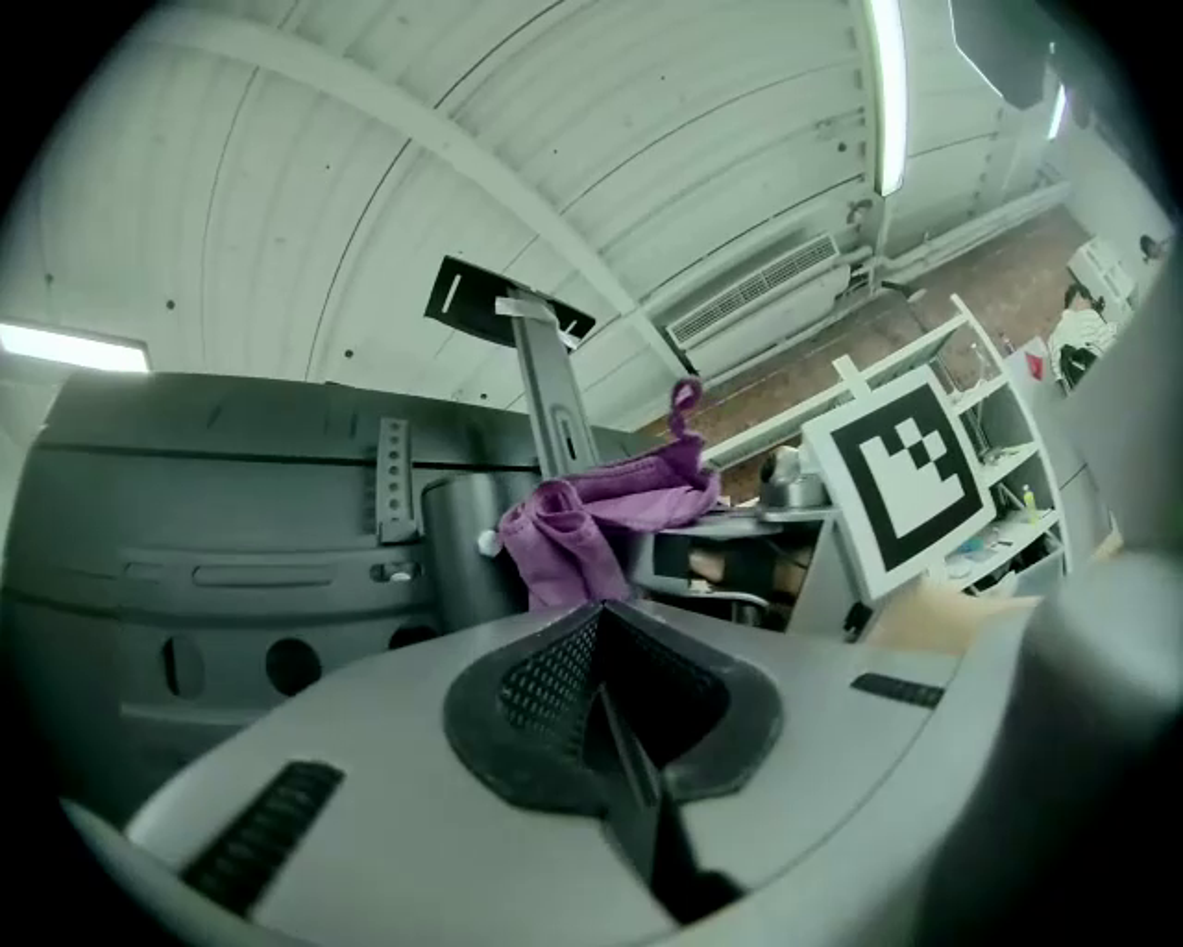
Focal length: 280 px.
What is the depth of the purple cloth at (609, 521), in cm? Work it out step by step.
Actual span ~ 9.7 cm
Endpoints: (527, 583), (699, 455)
Span in pixels = sqrt((699 - 527)**2 + (583 - 455)**2) = 214 px
Depth = focal length * actual span / span in pixels = 280 * 9.7 / 214 = 12.7 cm
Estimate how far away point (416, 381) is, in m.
1.70
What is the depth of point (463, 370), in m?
1.78
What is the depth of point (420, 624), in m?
0.13
